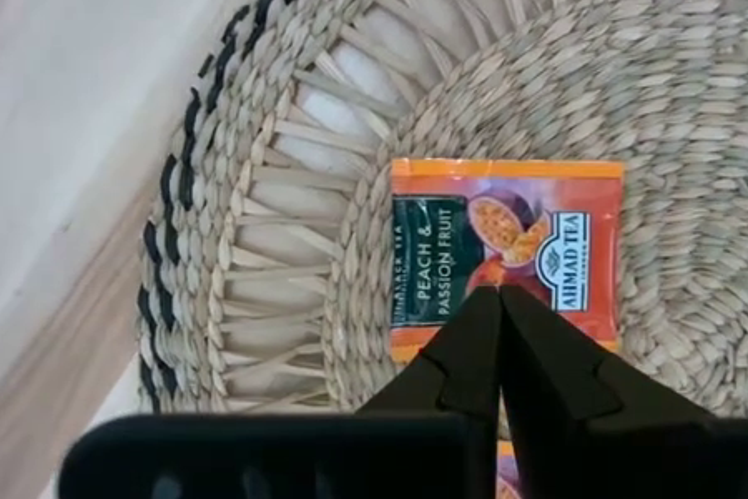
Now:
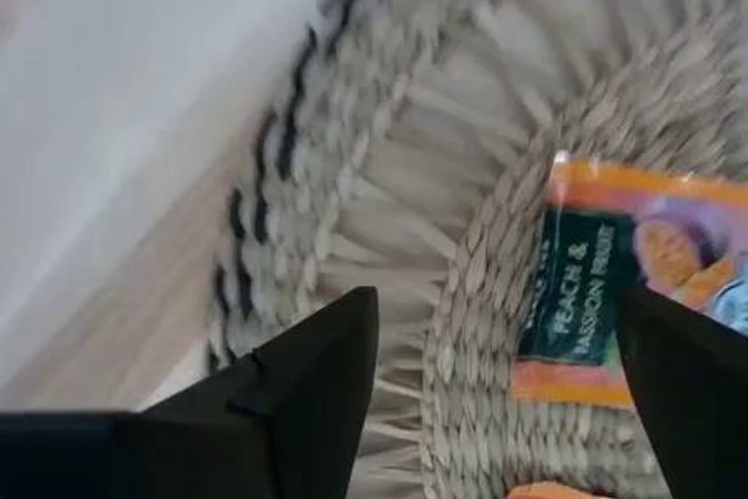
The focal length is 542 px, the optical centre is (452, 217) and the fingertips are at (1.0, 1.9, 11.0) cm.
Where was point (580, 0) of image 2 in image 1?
[397, 40]
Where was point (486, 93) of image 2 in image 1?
[336, 120]
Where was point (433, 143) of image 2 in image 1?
[300, 164]
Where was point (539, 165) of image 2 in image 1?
[386, 168]
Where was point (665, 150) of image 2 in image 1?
[482, 143]
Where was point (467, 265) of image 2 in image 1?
[344, 257]
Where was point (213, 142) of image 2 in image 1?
[131, 181]
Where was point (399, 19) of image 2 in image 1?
[260, 72]
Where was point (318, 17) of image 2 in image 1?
[198, 81]
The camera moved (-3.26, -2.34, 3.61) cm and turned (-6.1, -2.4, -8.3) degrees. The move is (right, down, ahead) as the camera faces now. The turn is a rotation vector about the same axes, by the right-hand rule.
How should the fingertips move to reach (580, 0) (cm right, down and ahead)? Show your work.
Same point in image 1: (397, 40)
Lens distortion: small
Without the rotation = (397, 40) rotated by (6.1, 2.4, 8.3) degrees = (449, -30)
Shift in x = 449 - 580 = -131 px
Pixels from centre = 449 - 452 = -3 px
Depth = (focal length * move right - pixels from centre * move ahead) / shift = (542 * (-3.26) - (-3) * 3.61) / (-131) = (-1766.92 - (-10.83)) / (-131) = -1756.09 / (-131) = 13.4 cm
Right of the camera = (x - centre x) * depth / focal length = (580 - 452) * 13.4 / 542 = 3.2 cm
Down from the camera = (y - centre y) * depth / focal length = (0 - 217) * 13.4 / 542 = -5.4 cm
From the fingertips = (right, down, depth) - fingertips = (3.2, -5.4, 13.4) - (1.0, 1.9, 11.0) = (2.2, -7.3, 2.4) cm
Would closing now pinch that exact spot? no
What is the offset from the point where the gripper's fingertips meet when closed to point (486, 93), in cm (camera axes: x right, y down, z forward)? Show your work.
Same point in image 1: (336, 120)
Lens distortion: small
Without the rotation = (336, 120) rotated by (6.1, 2.4, 8.3) degrees = (376, 46)
Shift in x = 376 - 486 = -110 px
Pixels from centre = 376 - 452 = -76 px
Depth = (focal length * move right - pixels from centre * move ahead) / shift = (542 * (-3.26) - (-76) * 3.61) / (-110) = (-1766.92 - (-274.36)) / (-110) = -1492.56 / (-110) = 13.6 cm
Right of the camera = (x - centre x) * depth / focal length = (486 - 452) * 13.6 / 542 = 0.9 cm
Down from the camera = (y - centre y) * depth / focal length = (93 - 217) * 13.6 / 542 = -3.1 cm
From the fingertips = (right, down, depth) - fingertips = (0.9, -3.1, 13.6) - (1.0, 1.9, 11.0) = (-0.1, -5.0, 2.6) cm
Would closing now pinch that exact spot? no
